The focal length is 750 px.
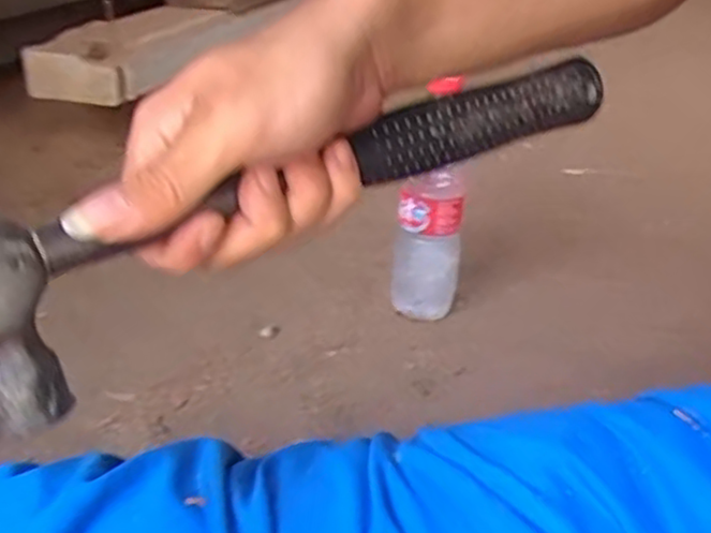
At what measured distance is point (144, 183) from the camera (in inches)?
10.23

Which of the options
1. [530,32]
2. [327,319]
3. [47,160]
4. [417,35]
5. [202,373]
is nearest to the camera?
[417,35]

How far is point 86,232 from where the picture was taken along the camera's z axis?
0.249 meters

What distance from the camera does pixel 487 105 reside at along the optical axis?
33.9 centimetres

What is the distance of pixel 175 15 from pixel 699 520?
1000 millimetres

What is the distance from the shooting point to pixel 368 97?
297 mm

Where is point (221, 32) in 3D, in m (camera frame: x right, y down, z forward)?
(-0.191, -0.334, 1.100)

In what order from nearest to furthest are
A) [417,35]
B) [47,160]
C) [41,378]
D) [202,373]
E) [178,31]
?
[41,378] → [417,35] → [202,373] → [47,160] → [178,31]

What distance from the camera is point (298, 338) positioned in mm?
692

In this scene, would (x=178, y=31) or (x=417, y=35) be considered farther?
(x=178, y=31)

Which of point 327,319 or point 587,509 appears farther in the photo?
point 327,319

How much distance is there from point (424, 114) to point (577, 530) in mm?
192

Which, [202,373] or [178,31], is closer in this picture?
[202,373]

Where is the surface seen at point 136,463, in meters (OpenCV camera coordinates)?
(-0.098, 0.089, 0.338)

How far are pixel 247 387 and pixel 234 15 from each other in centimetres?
71.5

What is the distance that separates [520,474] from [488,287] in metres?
0.464

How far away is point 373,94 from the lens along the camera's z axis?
0.987ft

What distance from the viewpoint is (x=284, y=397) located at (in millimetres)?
610

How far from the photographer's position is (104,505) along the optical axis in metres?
0.318

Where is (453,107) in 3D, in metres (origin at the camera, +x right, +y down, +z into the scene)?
(0.043, -0.070, 0.331)

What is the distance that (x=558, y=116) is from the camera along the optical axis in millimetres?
361

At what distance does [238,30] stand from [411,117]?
2.944ft

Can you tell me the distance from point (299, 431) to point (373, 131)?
0.327 m
